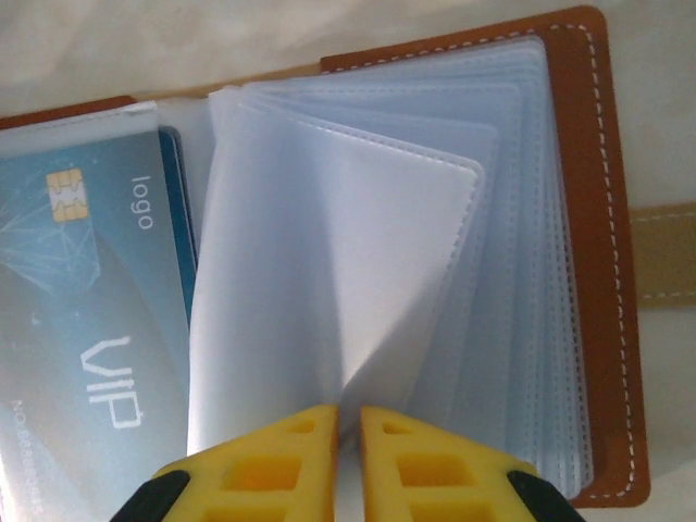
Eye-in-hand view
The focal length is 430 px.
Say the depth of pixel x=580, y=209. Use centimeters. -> Close to 9.0 centimeters.
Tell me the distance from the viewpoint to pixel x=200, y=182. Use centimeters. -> Roughly 9.3 centimeters from the viewpoint.
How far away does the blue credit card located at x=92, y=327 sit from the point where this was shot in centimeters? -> Roughly 9.4 centimeters.
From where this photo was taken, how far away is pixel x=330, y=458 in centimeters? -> I'd estimate 6.9 centimeters.
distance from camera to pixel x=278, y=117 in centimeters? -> It's 9.1 centimeters away.
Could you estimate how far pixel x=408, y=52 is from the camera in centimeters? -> Approximately 9.5 centimeters.
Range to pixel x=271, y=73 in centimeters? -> Roughly 9.9 centimeters from the viewpoint.
